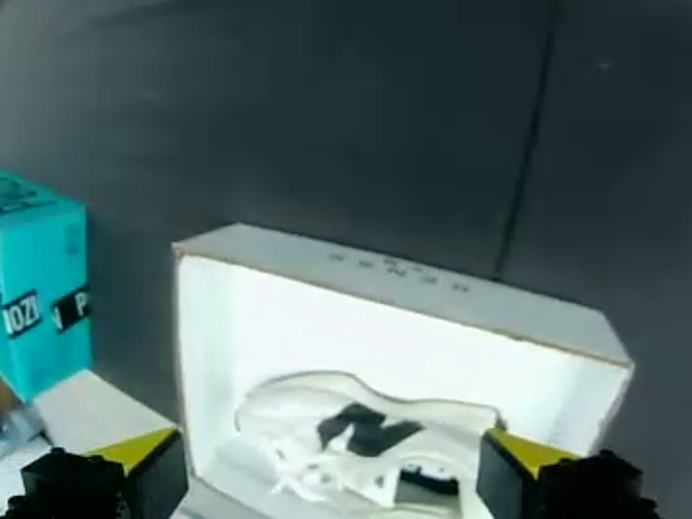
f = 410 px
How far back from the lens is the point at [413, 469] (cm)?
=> 36.2 centimeters
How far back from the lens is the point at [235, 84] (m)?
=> 0.389 meters
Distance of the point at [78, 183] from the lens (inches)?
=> 20.2 inches
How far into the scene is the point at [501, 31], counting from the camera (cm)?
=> 29.4 centimeters
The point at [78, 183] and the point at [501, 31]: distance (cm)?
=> 58.0 centimeters
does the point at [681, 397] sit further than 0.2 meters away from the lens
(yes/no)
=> Yes
